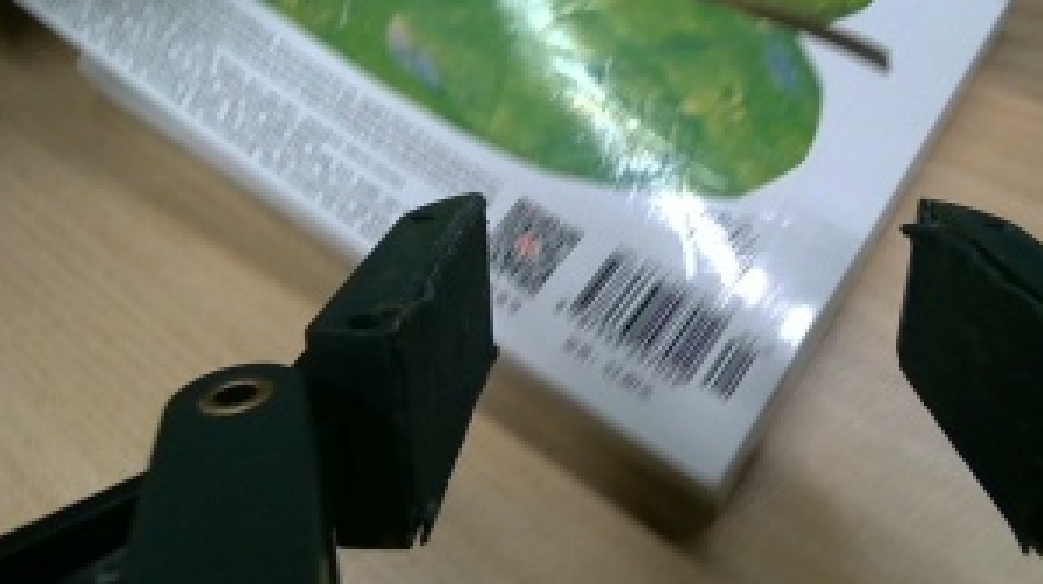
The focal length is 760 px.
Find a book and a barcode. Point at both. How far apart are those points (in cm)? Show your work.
Book: at (572, 22), depth ≈ 15.5 cm
Barcode: at (537, 236), depth ≈ 13.3 cm
Difference in the image plane ≈ 4.4 cm
Depth difference = 15.5 − 13.3 = 2.2 cm
Straight-line distance = √(difference in the image plane² + depth difference²) = √(4.4² + 2.2²) = 4.9 cm
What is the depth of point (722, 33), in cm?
15.5
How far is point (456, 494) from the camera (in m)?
0.130
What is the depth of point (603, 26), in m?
0.155
